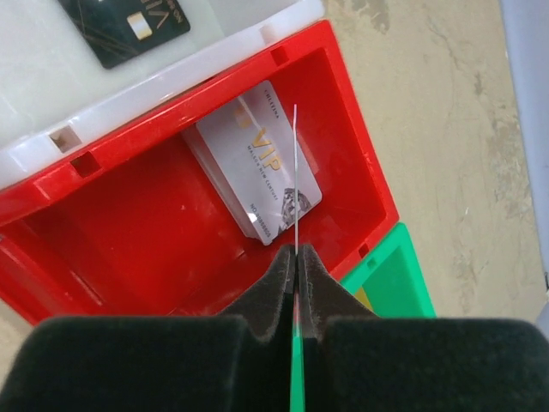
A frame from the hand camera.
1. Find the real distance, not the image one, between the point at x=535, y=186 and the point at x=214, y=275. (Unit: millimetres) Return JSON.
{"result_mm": 484}
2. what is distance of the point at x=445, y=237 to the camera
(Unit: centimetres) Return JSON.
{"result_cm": 38.4}
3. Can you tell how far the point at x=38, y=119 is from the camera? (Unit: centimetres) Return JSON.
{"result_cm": 18.4}
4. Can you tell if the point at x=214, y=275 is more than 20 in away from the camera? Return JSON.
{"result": false}
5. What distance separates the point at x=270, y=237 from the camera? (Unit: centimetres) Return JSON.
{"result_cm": 23.5}
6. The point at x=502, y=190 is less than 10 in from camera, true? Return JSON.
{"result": false}
